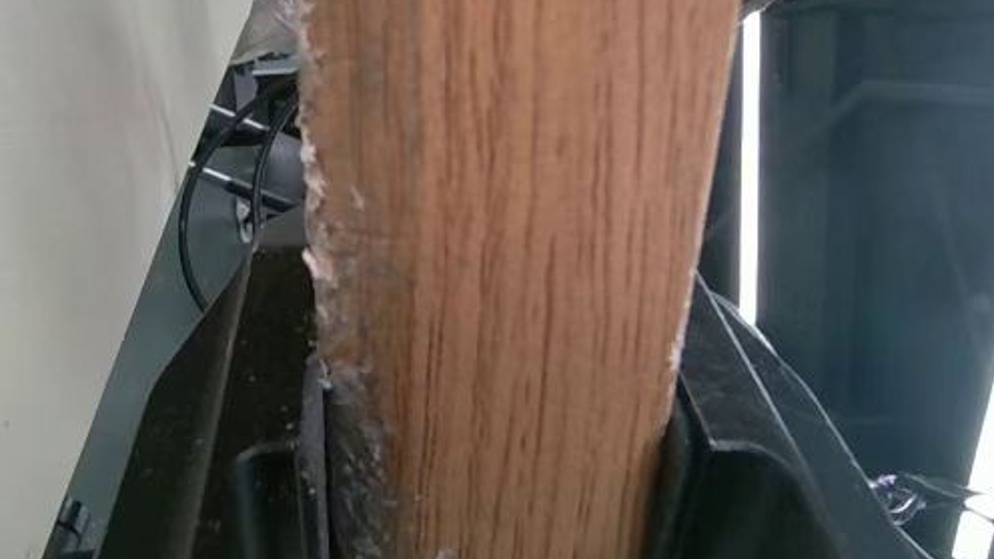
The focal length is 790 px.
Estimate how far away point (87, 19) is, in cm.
30.0
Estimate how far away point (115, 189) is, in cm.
31.9
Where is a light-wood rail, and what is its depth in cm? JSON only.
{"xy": [522, 143], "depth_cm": 5.3}
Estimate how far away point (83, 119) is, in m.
0.29
